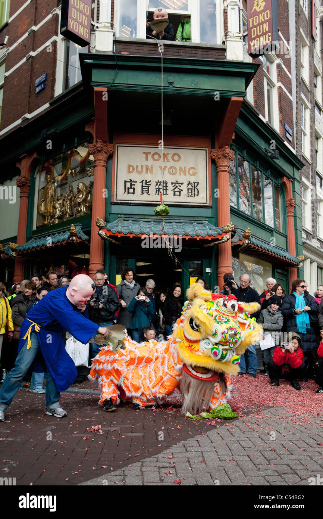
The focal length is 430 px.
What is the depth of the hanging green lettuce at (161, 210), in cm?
903.9
